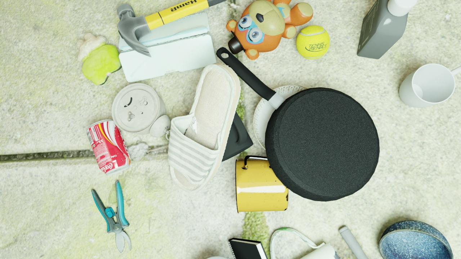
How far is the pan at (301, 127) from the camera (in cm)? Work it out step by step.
Endpoints: (225, 47), (296, 193)
Physical size ~ 28.9 cm
Size in pixels = sqrt((296 - 225)**2 + (193 - 47)**2) = 162 px
Focal length ~ 330 px
Depth = focal length * physical size / size in pixels = 330 * 28.9 / 162 = 58.9 cm
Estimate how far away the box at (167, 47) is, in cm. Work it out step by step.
Endpoints: (119, 59), (212, 38)
Physical size ~ 20.3 cm
Size in pixels = sqrt((212 - 119)**2 + (59 - 38)**2) = 95 px
Depth = focal length * physical size / size in pixels = 330 * 20.3 / 95 = 70.5 cm
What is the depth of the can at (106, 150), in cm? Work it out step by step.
Endpoints: (99, 121), (118, 172)
Physical size ~ 11.2 cm
Size in pixels = sqrt((118 - 99)**2 + (172 - 121)**2) = 54 px
Depth = focal length * physical size / size in pixels = 330 * 11.2 / 54 = 68.4 cm
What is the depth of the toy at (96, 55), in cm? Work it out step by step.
Endpoints: (99, 35), (99, 85)
Physical size ~ 10.8 cm
Size in pixels = 85 - 35 = 50 px
Depth = focal length * physical size / size in pixels = 330 * 10.8 / 50 = 71.3 cm
